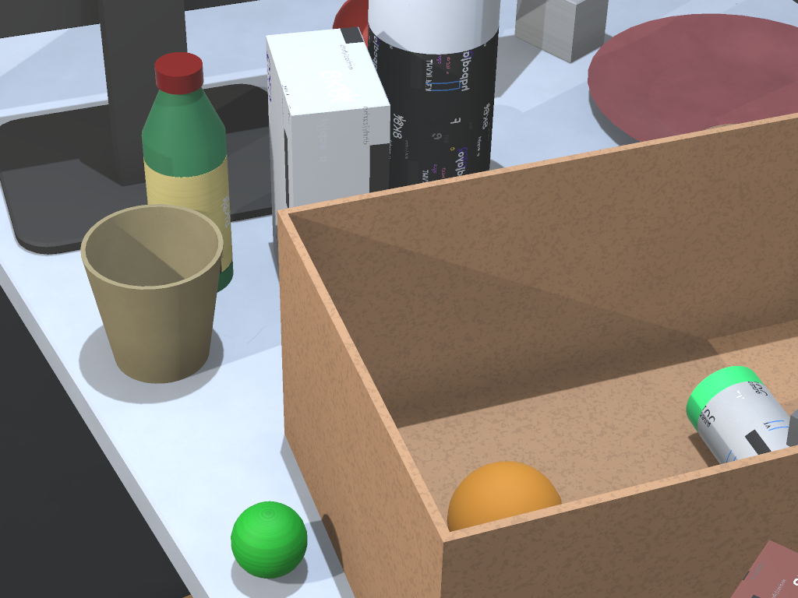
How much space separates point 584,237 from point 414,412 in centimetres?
15.3

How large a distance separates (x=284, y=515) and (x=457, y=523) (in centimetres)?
9.5

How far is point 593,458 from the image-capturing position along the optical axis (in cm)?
99.7

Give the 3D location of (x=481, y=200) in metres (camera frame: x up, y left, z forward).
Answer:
(0.057, -0.047, 0.946)

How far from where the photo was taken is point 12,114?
1.287 meters

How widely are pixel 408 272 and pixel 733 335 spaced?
0.256 metres

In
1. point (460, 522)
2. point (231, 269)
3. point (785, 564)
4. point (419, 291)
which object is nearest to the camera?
point (785, 564)

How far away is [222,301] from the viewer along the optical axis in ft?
3.648

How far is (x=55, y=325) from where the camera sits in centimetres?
108.9

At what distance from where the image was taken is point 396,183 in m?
1.142

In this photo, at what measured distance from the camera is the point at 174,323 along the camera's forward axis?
1.008 m

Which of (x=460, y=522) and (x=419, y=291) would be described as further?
(x=419, y=291)

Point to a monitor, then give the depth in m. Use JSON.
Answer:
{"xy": [79, 145], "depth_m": 1.237}

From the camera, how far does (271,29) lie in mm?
1400

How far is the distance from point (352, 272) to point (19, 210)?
0.336 metres

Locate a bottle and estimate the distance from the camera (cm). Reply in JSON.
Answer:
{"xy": [188, 149], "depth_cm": 104.0}

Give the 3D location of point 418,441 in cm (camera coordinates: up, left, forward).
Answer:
(-8.8, -1.2, 100.5)

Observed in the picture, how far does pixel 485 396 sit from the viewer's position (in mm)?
1038
